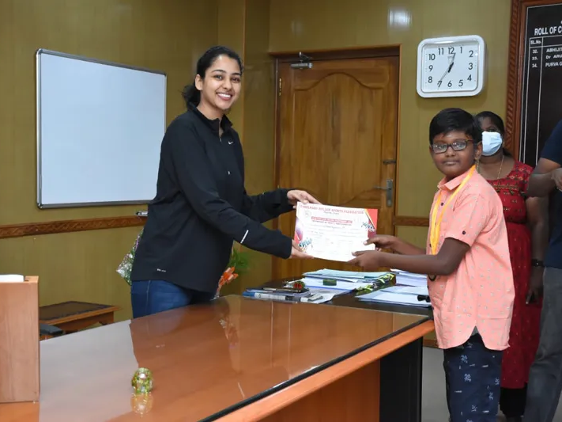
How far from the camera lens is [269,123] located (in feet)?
18.5

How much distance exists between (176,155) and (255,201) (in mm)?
477

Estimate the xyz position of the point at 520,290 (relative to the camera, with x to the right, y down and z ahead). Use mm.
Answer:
(1168, 389, 3251)

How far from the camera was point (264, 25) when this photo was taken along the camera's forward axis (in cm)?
551

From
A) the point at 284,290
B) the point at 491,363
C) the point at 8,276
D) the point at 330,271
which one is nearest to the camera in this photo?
the point at 8,276

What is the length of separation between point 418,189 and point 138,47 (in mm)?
2274

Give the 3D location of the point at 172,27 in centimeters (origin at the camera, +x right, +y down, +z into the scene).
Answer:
(-81, -137, 495)

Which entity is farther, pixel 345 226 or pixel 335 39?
pixel 335 39

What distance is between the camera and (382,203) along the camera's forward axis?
5.19 metres

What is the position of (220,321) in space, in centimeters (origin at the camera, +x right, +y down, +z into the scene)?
(-18, 33, 199)

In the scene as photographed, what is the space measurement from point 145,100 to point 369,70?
1791 mm

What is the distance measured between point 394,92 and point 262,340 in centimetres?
371

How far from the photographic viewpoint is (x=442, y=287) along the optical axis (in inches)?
81.4

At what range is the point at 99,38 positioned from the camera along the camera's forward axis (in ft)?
14.0

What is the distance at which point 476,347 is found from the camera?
203 cm

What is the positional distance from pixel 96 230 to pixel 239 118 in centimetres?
161

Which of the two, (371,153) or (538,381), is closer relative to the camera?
(538,381)

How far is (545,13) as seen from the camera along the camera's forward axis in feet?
14.7

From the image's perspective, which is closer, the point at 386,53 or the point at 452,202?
the point at 452,202

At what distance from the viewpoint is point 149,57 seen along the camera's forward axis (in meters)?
4.72

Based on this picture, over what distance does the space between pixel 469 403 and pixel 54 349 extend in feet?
4.04

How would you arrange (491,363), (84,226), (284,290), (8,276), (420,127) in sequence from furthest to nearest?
(420,127)
(84,226)
(284,290)
(491,363)
(8,276)

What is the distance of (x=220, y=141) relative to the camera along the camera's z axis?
231 centimetres
